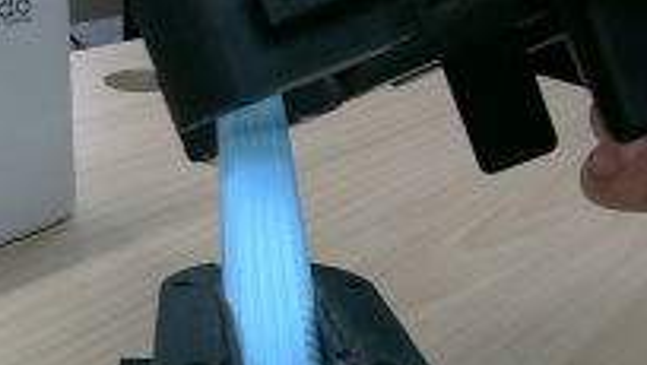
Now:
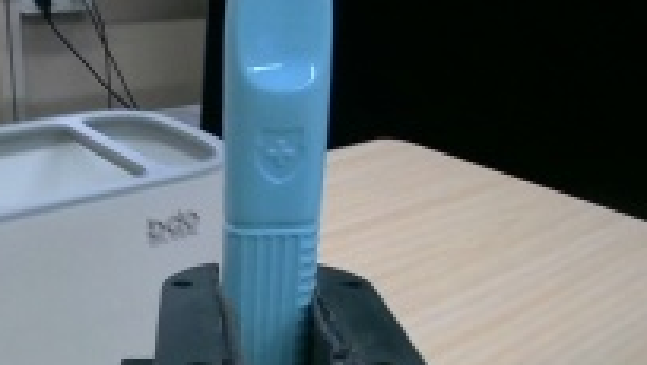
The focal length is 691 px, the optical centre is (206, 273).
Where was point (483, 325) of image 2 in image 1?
[351, 152]
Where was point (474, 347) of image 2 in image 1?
[338, 168]
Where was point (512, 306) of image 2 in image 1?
[381, 137]
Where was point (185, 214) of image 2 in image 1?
out of view
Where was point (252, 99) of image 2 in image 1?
moved
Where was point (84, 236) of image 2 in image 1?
out of view
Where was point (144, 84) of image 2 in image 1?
out of view
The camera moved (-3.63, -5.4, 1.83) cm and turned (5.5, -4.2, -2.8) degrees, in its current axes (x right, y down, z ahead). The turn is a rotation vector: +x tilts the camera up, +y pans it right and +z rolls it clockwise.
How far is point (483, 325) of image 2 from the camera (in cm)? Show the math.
In image 1: (351, 152)
Lens distortion: small
With the camera's turn undone = (351, 152) rotated by (-5.5, 4.2, 2.8) degrees = (407, 226)
Shift in y = 226 − 325 = -99 px
Pixels from centre = 226 − 273 = -47 px
Depth = (focal length × move down − pixels from centre × move ahead) ÷ shift = (691 × (-5.4) − (-47) × 1.83) ÷ (-99) = (-3731.4 − (-86.01)) ÷ (-99) = -3645.39 ÷ (-99) = 36.8 cm
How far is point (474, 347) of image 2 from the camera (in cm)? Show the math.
In image 1: (338, 168)
Lens distortion: small
With the camera's turn undone = (338, 168) rotated by (-5.5, 4.2, 2.8) degrees = (393, 242)
Shift in y = 242 − 347 = -105 px
Pixels from centre = 242 − 273 = -31 px
Depth = (focal length × move down − pixels from centre × move ahead) ÷ shift = (691 × (-5.4) − (-31) × 1.83) ÷ (-105) = (-3731.4 − (-56.73)) ÷ (-105) = -3674.67 ÷ (-105) = 35.0 cm
